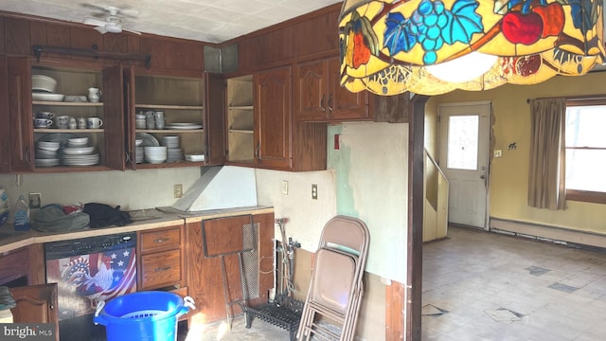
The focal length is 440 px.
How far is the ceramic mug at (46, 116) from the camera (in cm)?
331.6
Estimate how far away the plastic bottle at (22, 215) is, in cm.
315.0
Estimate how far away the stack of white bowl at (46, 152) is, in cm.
328.7
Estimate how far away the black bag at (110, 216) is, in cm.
338.9
